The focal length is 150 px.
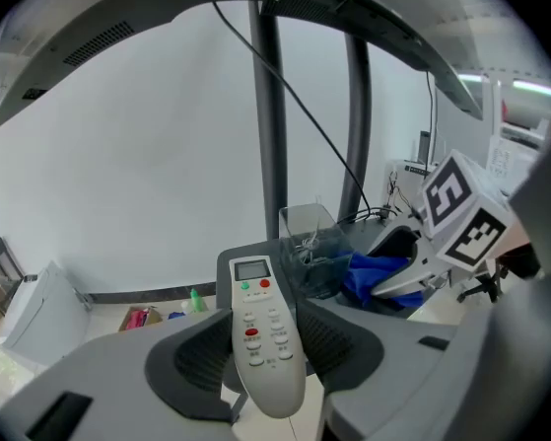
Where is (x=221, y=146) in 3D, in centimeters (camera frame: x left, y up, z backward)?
(21.1, 29.9, -54.0)

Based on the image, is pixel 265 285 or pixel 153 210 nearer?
pixel 265 285

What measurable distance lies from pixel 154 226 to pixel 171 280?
1.235 feet

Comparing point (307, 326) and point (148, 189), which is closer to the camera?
point (307, 326)

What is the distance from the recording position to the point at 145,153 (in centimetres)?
44.9

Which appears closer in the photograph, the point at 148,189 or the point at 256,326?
the point at 256,326

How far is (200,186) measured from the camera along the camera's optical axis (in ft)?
1.900

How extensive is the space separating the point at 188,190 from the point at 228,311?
0.622m

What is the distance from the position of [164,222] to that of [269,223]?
58.4 centimetres

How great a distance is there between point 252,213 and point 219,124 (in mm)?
407

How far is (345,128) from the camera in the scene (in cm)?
64.0

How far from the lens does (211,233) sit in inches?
26.81

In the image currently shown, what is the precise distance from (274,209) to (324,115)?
59.2 centimetres

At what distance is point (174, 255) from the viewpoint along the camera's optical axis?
67.3cm

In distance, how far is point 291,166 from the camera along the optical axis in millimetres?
651

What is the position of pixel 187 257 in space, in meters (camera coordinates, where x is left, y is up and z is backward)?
(0.466, -0.192, -0.698)

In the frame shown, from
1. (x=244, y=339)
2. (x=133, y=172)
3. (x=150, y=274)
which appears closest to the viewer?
(x=244, y=339)

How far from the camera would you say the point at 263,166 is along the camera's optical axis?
0.824 feet

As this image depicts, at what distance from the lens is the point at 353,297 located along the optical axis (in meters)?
0.187

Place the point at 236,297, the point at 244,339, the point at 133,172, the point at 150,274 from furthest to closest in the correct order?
1. the point at 150,274
2. the point at 133,172
3. the point at 236,297
4. the point at 244,339

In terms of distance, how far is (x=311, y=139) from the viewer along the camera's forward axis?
62.4cm

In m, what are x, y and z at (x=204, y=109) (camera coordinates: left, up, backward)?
(0.260, 0.431, -0.459)

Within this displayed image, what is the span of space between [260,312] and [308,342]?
0.120 feet
